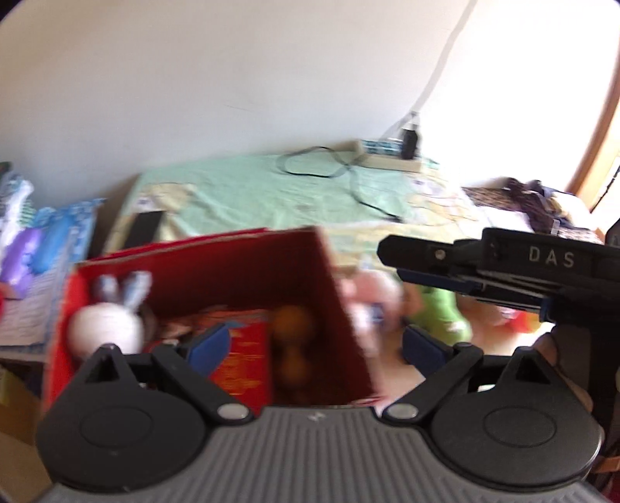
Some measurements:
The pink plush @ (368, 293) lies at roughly 324 mm from the camera.
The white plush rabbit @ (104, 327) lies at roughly 202 mm from the camera.
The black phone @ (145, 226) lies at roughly 452 mm from the camera.
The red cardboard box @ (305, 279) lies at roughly 343 mm from the camera.
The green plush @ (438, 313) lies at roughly 306 mm from the camera.
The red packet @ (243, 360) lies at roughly 275 mm from the camera.
